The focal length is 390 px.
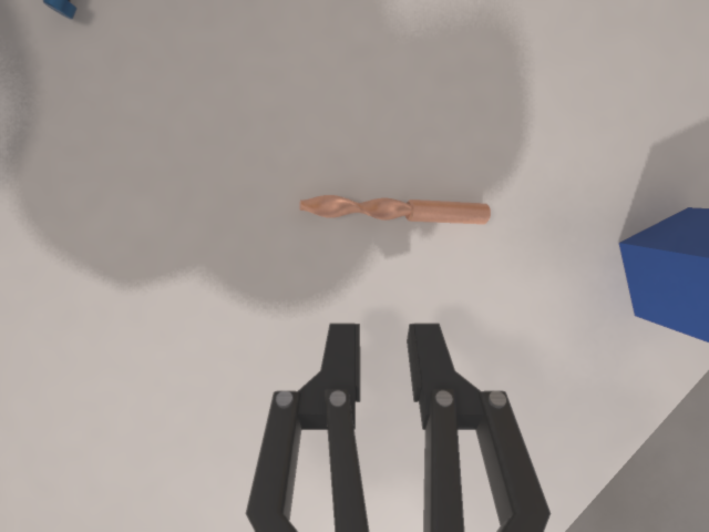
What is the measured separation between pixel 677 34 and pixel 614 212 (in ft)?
0.25

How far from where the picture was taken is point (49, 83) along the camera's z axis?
0.12 meters

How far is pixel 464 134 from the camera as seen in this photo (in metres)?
0.15

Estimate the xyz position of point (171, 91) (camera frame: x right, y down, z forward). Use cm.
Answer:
(-6.1, -5.8, 12.9)

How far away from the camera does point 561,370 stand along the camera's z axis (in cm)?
18.8

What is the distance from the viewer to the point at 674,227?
0.17 metres

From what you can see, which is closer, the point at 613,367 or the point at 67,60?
the point at 67,60

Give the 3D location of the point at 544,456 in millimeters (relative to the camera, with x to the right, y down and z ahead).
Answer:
(97, 97, 197)

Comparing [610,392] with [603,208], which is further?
[610,392]

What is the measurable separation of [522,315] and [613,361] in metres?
0.06

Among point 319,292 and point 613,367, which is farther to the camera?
point 613,367

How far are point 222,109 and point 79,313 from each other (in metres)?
0.09

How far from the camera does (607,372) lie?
19.5 cm

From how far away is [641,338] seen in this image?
195mm

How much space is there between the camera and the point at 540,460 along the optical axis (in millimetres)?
197

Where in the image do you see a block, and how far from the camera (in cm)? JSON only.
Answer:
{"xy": [671, 273], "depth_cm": 16.0}

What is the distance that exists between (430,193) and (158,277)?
4.25 inches

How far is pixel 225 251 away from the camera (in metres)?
0.14
